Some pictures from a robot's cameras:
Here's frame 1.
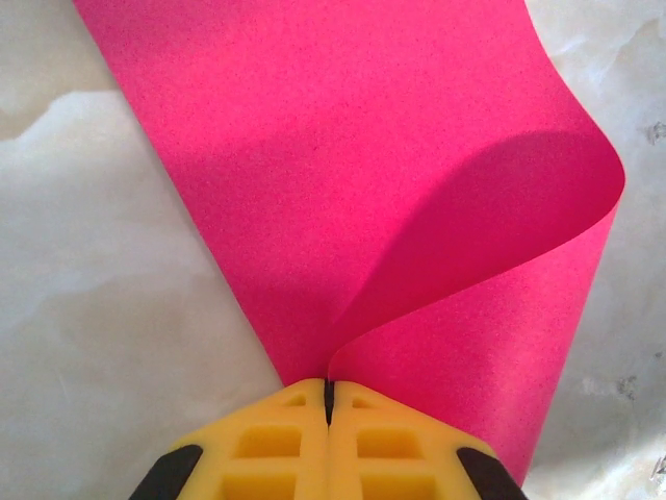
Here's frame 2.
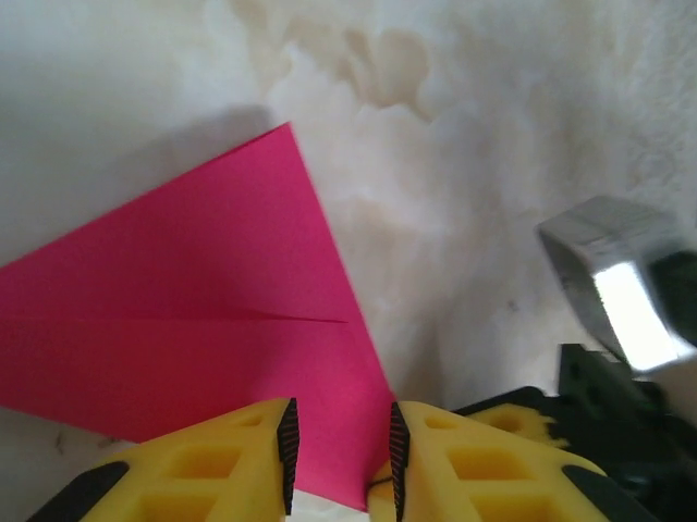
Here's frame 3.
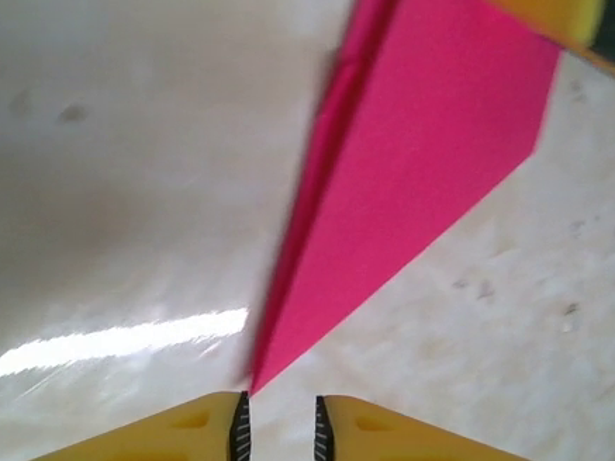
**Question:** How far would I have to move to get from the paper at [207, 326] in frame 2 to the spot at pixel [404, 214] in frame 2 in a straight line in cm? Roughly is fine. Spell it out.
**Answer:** Eight centimetres.

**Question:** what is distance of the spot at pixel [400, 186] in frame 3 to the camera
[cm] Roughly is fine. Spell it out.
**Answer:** Sixteen centimetres.

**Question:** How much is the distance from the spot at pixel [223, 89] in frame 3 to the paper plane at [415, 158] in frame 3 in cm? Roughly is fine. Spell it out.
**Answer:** Seven centimetres.

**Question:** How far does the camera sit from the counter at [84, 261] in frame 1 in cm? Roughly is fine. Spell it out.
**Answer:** Eight centimetres.

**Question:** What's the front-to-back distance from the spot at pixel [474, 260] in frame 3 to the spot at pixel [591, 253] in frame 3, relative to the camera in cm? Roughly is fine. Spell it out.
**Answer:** Five centimetres.

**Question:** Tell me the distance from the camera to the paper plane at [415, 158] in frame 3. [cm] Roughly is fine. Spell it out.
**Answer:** Sixteen centimetres.

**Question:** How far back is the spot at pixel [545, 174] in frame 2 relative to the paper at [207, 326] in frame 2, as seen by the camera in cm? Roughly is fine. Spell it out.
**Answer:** Twelve centimetres.

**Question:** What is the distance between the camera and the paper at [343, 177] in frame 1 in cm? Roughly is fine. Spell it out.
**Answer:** Nine centimetres.

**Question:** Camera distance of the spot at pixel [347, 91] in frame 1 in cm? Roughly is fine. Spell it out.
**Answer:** Nine centimetres.

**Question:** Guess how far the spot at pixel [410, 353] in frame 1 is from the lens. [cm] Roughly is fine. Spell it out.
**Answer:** Ten centimetres.

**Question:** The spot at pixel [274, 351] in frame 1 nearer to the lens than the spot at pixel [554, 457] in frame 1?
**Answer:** Yes.

